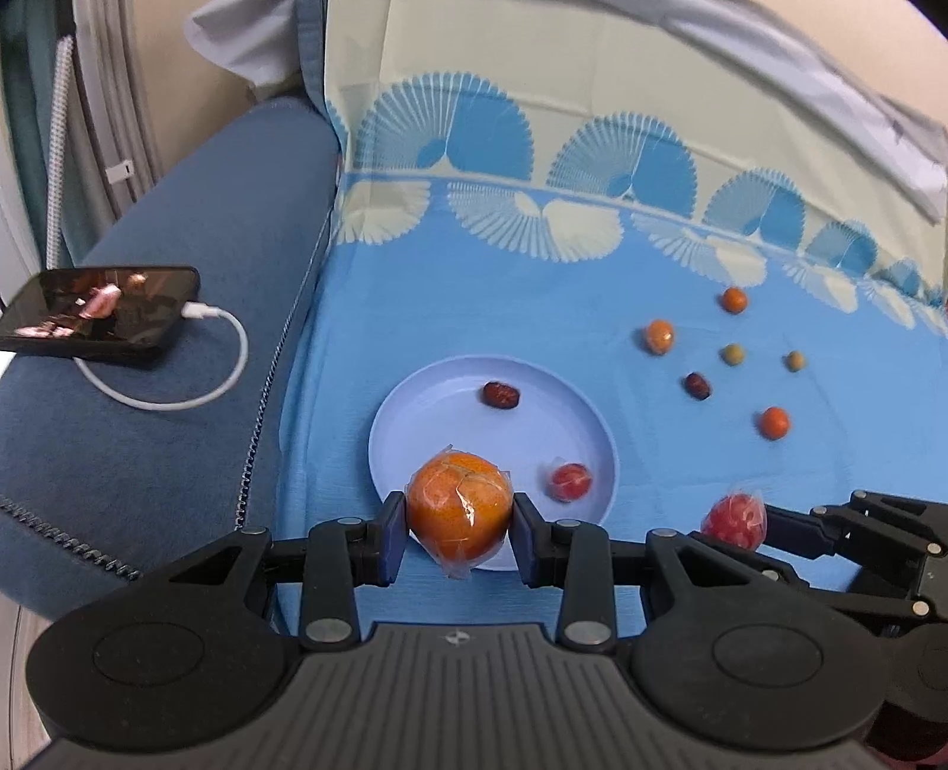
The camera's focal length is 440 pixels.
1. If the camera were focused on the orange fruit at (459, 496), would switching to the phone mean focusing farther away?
Yes
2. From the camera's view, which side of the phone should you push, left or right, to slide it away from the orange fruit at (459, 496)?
Right
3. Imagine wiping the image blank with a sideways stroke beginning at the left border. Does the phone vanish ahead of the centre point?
Yes
